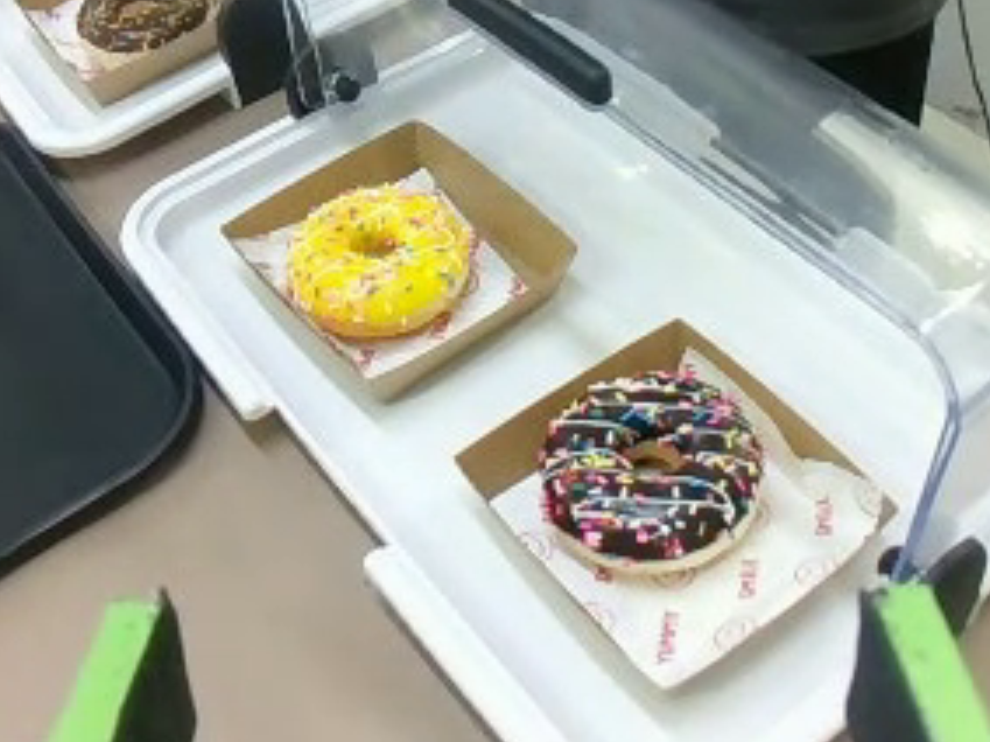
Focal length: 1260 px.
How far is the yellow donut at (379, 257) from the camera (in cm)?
62.3
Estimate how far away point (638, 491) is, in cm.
49.8
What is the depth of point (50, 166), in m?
0.76
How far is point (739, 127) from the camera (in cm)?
43.9
